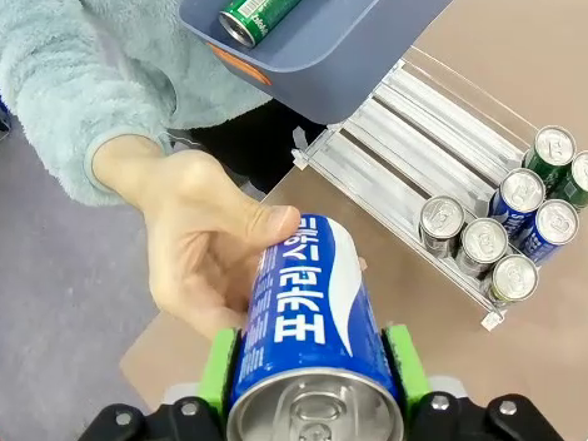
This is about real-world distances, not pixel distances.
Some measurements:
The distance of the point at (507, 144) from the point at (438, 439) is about 61.1 cm.
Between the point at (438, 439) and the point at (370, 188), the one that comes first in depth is the point at (438, 439).
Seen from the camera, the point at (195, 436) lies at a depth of 9.2 cm.
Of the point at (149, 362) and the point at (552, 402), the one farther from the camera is the point at (149, 362).
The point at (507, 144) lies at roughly 60.6 cm from the camera.
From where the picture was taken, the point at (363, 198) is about 64.2 cm away.
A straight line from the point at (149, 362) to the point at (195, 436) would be 63.4 cm long.
